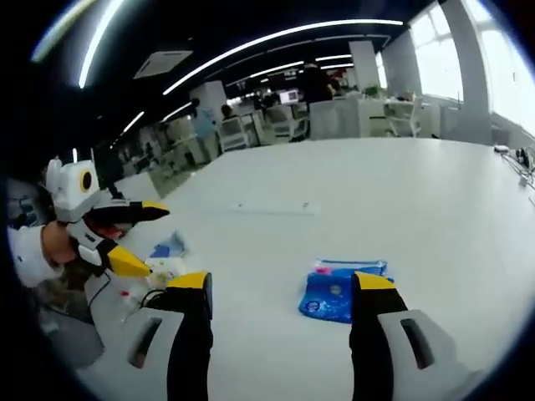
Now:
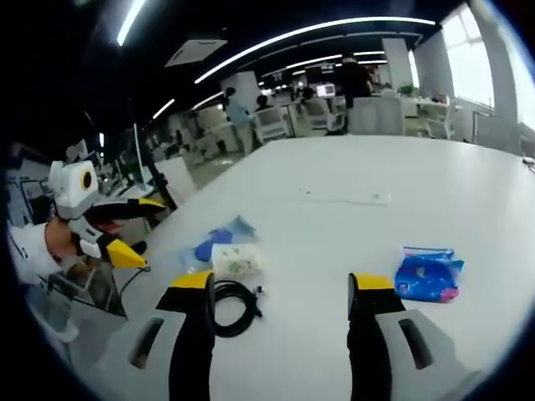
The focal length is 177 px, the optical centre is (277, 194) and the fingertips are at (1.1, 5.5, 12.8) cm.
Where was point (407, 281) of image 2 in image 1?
[320, 299]
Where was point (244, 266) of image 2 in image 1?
[169, 277]
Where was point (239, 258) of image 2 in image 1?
[165, 270]
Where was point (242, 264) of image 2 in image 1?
[167, 275]
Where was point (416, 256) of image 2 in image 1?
[330, 272]
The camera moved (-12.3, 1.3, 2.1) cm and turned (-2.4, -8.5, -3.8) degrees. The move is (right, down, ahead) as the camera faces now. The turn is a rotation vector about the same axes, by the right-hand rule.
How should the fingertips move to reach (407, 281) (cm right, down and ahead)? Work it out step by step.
Same point in image 1: (320, 299)
Lens distortion: too large to triangulate
Depth ≈ 20.1 cm
Right of the camera ≈ 20.9 cm
Down from the camera ≈ 14.0 cm
Offset = (right, down, depth) − fingertips = (20.9, 14.0, 20.1) − (1.1, 5.5, 12.8) = (19.8, 8.5, 7.3) cm
If I closed now, would that point be between the fingertips? no
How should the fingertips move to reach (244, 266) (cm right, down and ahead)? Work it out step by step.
Same point in image 1: (169, 277)
Lens distortion: too large to triangulate
Depth ≈ 29.4 cm
Right of the camera ≈ -5.9 cm
Down from the camera ≈ 13.0 cm
Offset = (right, down, depth) − fingertips = (-5.9, 13.0, 29.4) − (1.1, 5.5, 12.8) = (-7.0, 7.5, 16.6) cm
If I closed now, would that point be between the fingertips? no
